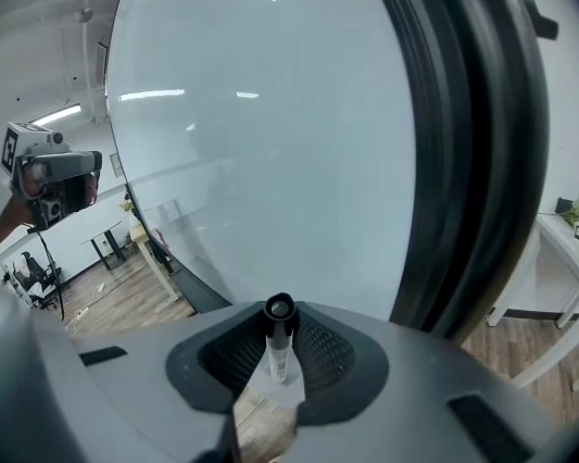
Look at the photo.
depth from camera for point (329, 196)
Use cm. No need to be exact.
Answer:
8
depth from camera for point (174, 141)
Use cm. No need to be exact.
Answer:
14
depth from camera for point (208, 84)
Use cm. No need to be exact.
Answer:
8
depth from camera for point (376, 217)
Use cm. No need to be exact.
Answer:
7
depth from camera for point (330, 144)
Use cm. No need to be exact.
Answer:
7
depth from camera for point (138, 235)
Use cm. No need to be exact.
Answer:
108
